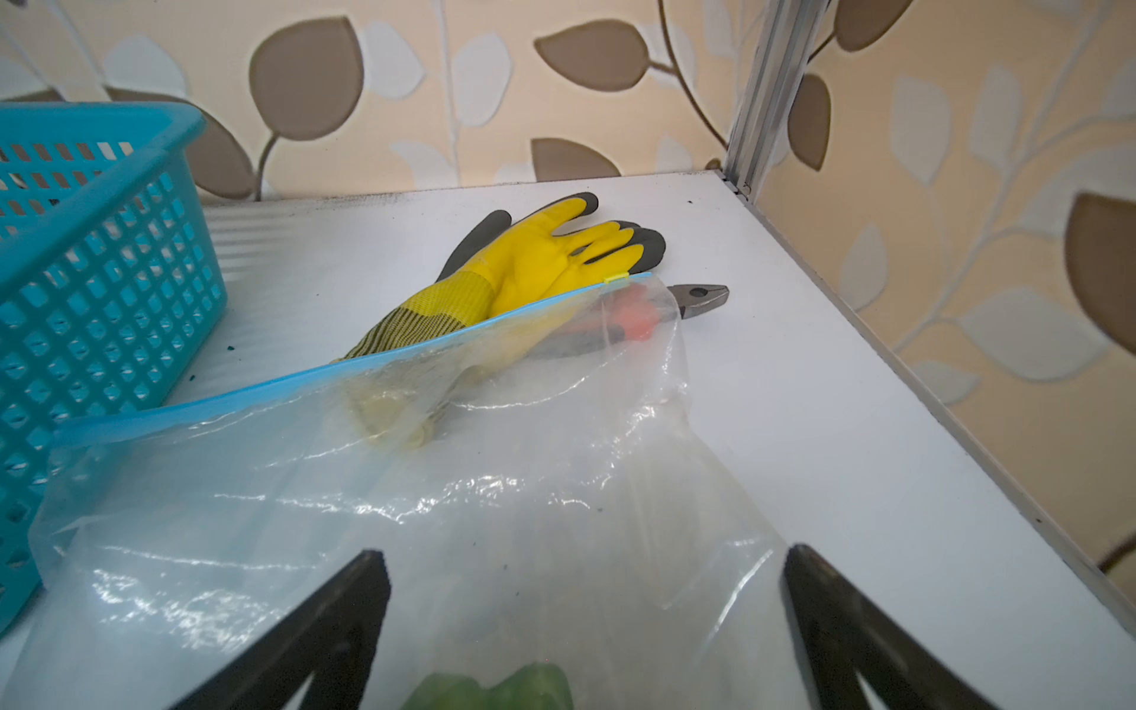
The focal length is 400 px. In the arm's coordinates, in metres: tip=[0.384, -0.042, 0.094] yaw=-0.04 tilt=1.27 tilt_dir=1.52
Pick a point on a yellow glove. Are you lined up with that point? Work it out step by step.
Yellow glove: pixel (533, 258)
Going straight down, the gripper lands at: (574, 657)
Offset right in the picture: about -0.030 m
Offset up in the picture: about 0.205 m
Picture right, in the arm's axes = (cos(yaw), sin(yaw)) = (cos(-0.04), sin(-0.04)) = (0.999, -0.040)
Picture up, in the arm's axes = (-sin(yaw), cos(yaw)) = (0.040, 0.999)
Move = offset right * picture right + offset up * picture up = -0.030 * (0.999, -0.040) + 0.205 * (0.040, 0.999) = (-0.022, 0.206) m
Goal = tip + move = (0.384, -0.042) + (-0.022, 0.206) = (0.362, 0.164) m
Distance to move = sqrt((-0.022)^2 + 0.206^2) = 0.207 m
Lined up (within 0.02 m)? 0.207 >= 0.02, so no
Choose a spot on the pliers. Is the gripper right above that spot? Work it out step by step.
Pliers: pixel (699, 297)
Going straight down, the gripper lands at: (574, 657)
Offset right in the picture: about 0.089 m
Offset up in the picture: about 0.201 m
Picture right, in the arm's axes = (cos(yaw), sin(yaw)) = (cos(-0.04), sin(-0.04)) = (0.999, -0.040)
Picture up, in the arm's axes = (-sin(yaw), cos(yaw)) = (0.040, 0.999)
Move = offset right * picture right + offset up * picture up = 0.089 * (0.999, -0.040) + 0.201 * (0.040, 0.999) = (0.097, 0.197) m
Goal = tip + move = (0.384, -0.042) + (0.097, 0.197) = (0.481, 0.155) m
Distance to move = sqrt(0.097^2 + 0.197^2) = 0.220 m
Lined up (within 0.02 m)? 0.220 >= 0.02, so no
